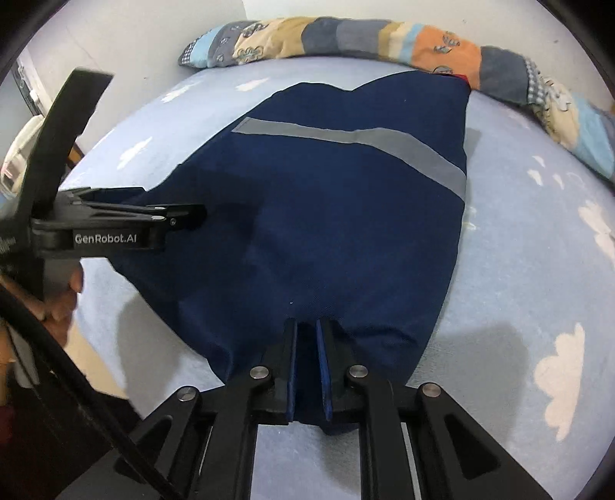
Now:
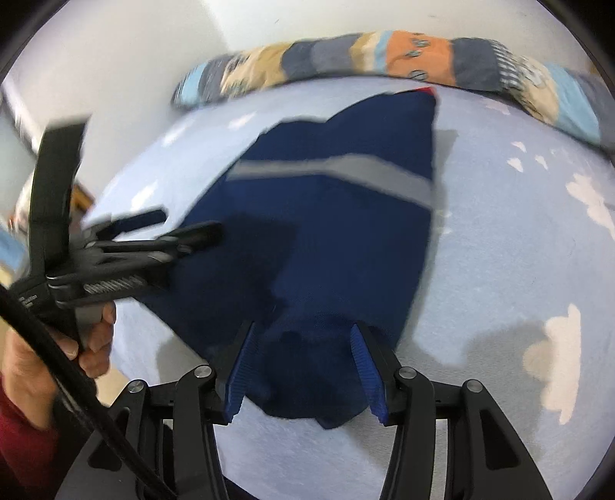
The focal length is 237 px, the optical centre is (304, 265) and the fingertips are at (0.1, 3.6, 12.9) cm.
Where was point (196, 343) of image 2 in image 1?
[175, 318]
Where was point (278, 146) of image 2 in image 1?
[295, 108]
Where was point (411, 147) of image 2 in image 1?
[445, 131]
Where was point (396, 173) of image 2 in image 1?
[429, 156]
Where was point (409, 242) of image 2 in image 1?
[442, 231]
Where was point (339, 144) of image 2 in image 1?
[366, 116]
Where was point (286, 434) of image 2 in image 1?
[280, 439]
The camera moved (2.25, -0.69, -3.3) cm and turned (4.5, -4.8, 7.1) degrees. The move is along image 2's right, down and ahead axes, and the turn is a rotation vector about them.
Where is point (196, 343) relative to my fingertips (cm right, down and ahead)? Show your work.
Match in image 1: (175, 318)
Lens distortion: too large to triangulate
Depth by eye: about 17.3 cm
Right of the camera: about -8.9 cm
Down from the camera: about 6.4 cm
From the fingertips = (right, down, depth) - fingertips = (-8.9, 6.4, 17.3) - (0.1, 3.6, 12.9) = (-9.0, 2.8, 4.4) cm
Between the fingers? no
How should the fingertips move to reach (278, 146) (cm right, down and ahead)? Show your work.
Match in image 1: (295, 108)
Lens distortion: large, but it has little effect on this depth
With the camera's turn undone = (295, 108) rotated by (-4.5, 4.8, -7.1) degrees = (297, 135)
Shift in x = 297 - 278 = 19 px
Pixels from centre = 297 - 304 = -7 px
Depth = (focal length * move right - pixels from centre * move ahead) / shift = (237 * 2.25 - (-7) * (-3.3)) / 19 = (533.25 - 23.1) / 19 = 510.15 / 19 = 26.8 cm
Right of the camera: about -3.3 cm
Down from the camera: about -14.9 cm
From the fingertips = (right, down, depth) - fingertips = (-3.3, -14.9, 26.8) - (0.1, 3.6, 12.9) = (-3.4, -18.5, 13.9) cm
Between the fingers? no
